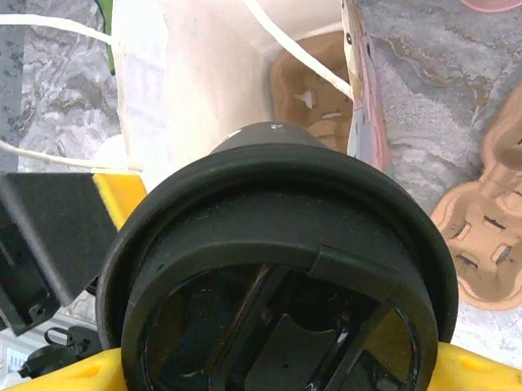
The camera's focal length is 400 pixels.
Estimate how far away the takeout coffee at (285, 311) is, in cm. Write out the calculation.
Physical span ~ 7.5 cm
Edge pixels: (126, 224), (425, 388)
Span in the image = sqrt((425 - 126)**2 + (388 - 224)**2) = 341 px
Distance from the camera = focal length * physical span / span in the image = 400 * 7.5 / 341 = 8.8 cm
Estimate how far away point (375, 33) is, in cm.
43.6
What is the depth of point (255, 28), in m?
0.378
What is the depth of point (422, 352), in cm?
8.1
